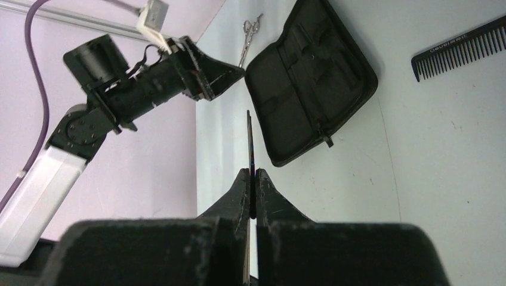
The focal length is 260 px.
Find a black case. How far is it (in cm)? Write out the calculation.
Pixel: (311, 80)
Endpoints: (263, 137), (347, 32)
Apparent size = sqrt((347 - 263)**2 + (137 - 32)**2) = 134 px
True size ~ 21.1 cm
Distance = focal length * true size / apparent size = 260 * 21.1 / 134 = 40.9 cm
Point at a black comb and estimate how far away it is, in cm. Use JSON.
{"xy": [480, 43], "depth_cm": 22.4}
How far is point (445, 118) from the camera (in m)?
0.245
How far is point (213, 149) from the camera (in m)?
0.736
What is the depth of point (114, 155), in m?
0.798
